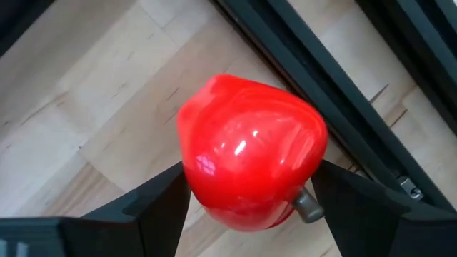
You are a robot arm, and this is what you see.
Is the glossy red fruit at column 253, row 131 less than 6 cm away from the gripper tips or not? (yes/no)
Yes
